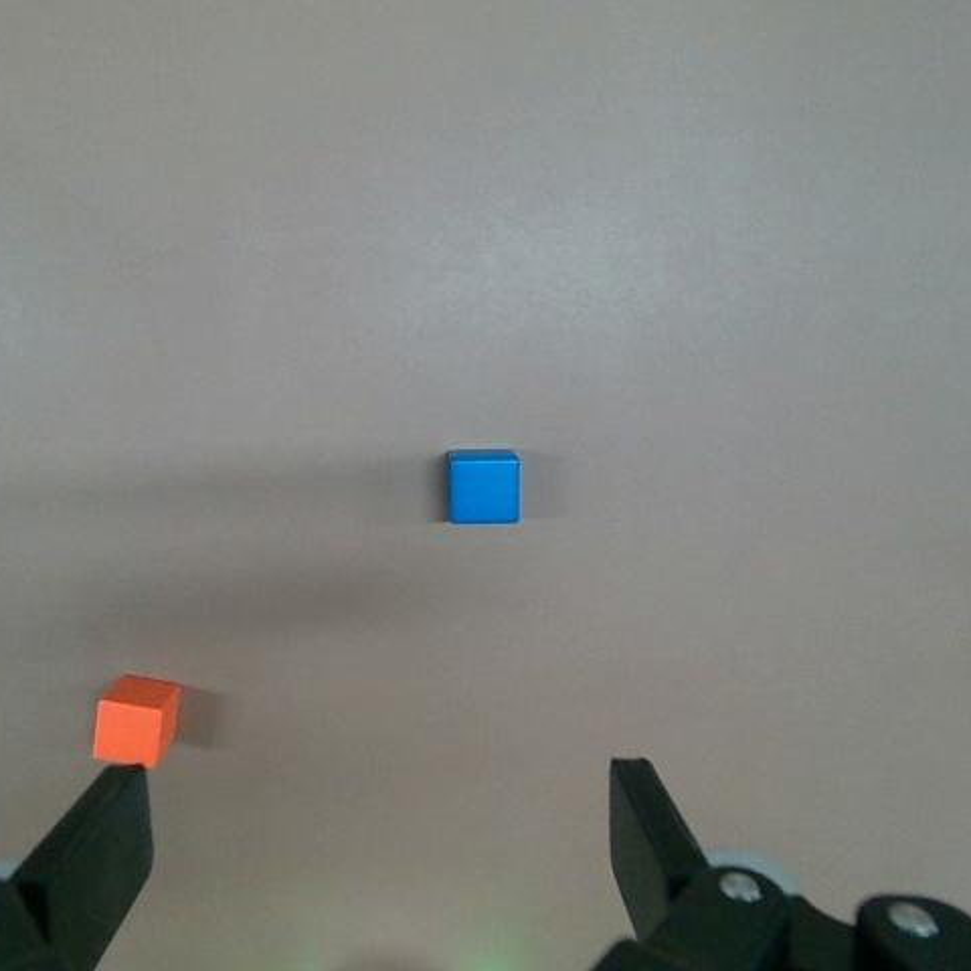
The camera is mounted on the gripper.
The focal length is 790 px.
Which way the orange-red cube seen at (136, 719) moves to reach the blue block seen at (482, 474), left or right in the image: right.
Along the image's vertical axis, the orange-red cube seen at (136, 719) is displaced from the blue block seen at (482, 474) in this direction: down.
